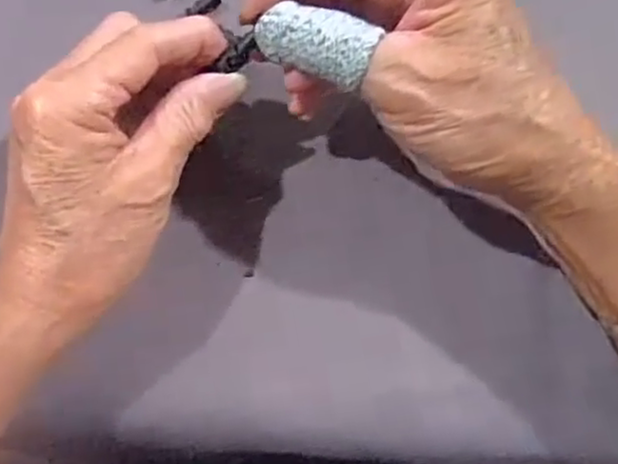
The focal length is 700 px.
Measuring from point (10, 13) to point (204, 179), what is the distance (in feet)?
1.47

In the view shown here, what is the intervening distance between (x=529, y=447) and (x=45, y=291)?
0.21 meters

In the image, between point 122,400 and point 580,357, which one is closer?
point 122,400

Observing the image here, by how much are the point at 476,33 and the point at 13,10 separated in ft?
1.76

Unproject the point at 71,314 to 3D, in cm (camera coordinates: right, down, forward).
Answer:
(-8.2, 2.9, 23.3)

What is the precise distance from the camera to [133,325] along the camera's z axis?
0.953 feet

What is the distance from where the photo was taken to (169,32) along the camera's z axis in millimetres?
246

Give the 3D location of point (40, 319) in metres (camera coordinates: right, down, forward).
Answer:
(-0.092, 0.030, 0.228)

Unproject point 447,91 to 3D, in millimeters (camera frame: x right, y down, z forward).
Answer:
(43, -46, 241)

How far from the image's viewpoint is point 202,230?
0.30 meters

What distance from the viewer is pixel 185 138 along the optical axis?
0.831ft

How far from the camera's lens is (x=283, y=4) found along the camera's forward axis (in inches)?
9.91

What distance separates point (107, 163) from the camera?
23.5 cm

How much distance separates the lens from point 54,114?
22.0 centimetres

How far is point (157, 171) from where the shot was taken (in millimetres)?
244

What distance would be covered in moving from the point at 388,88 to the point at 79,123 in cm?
10.4

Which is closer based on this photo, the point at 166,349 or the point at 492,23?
the point at 492,23

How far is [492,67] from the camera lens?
24.0 centimetres

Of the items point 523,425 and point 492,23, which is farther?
point 523,425

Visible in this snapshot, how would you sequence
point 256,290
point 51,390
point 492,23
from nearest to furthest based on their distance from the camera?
point 492,23 → point 51,390 → point 256,290

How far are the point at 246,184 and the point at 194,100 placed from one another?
6.1 centimetres

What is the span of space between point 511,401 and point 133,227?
6.99 inches

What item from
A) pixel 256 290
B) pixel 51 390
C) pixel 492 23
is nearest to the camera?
pixel 492 23
